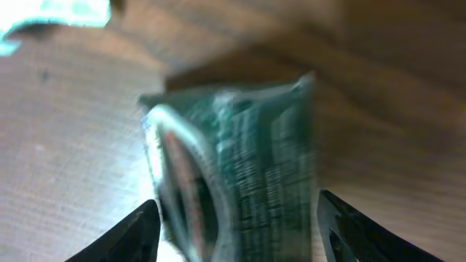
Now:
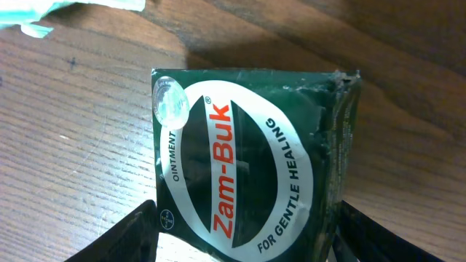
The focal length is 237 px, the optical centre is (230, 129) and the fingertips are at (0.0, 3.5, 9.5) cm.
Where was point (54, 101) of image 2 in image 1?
[28, 113]
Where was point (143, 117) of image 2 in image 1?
[118, 125]
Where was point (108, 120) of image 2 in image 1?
[83, 129]
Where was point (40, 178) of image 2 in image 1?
[18, 188]
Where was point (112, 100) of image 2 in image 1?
[86, 110]
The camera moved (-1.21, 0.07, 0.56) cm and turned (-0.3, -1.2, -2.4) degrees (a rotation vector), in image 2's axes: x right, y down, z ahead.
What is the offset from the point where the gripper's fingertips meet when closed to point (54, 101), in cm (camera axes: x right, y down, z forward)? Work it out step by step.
Same point in image 1: (28, 113)
Lens distortion: small
With the camera's turn undone = (28, 113) rotated by (0.3, 1.2, 2.4) degrees = (37, 104)
Parallax in x = 37 − 54 = -17 px
Pixels from centre = 37 − 230 = -193 px
Depth = (focal length × move right − pixels from centre × move ahead) ÷ parallax = (237 × (-1.21) − (-193) × 0.56) ÷ (-17) = (-286.77 − (-108.08)) ÷ (-17) = -178.69 ÷ (-17) = 10.5 cm
Right of the camera = (x − centre x) × depth ÷ focal length = (54 − 230) × 10.5 ÷ 237 = -7.8 cm
Down from the camera = (y − centre y) × depth ÷ focal length = (101 − 129) × 10.5 ÷ 237 = -1.2 cm
Offset = (right, down, depth) − fingertips = (-7.8, -1.2, 10.5) − (0.0, 3.5, 9.5) = (-7.8, -4.7, 1.0) cm
Would the fingertips close on that exact spot? no
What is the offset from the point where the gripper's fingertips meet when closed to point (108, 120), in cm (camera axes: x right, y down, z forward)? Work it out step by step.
Same point in image 1: (83, 129)
Lens distortion: small
With the camera's turn undone = (83, 129) rotated by (0.3, 1.2, 2.4) degrees = (90, 122)
Parallax in x = 90 − 108 = -18 px
Pixels from centre = 90 − 230 = -140 px
Depth = (focal length × move right − pixels from centre × move ahead) ÷ parallax = (237 × (-1.21) − (-140) × 0.56) ÷ (-18) = (-286.77 − (-78.4)) ÷ (-18) = -208.37 ÷ (-18) = 11.6 cm
Right of the camera = (x − centre x) × depth ÷ focal length = (108 − 230) × 11.6 ÷ 237 = -6.0 cm
Down from the camera = (y − centre y) × depth ÷ focal length = (120 − 129) × 11.6 ÷ 237 = -0.4 cm
Offset = (right, down, depth) − fingertips = (-6.0, -0.4, 11.6) − (0.0, 3.5, 9.5) = (-6.0, -3.9, 2.1) cm
Would the fingertips close on that exact spot? no
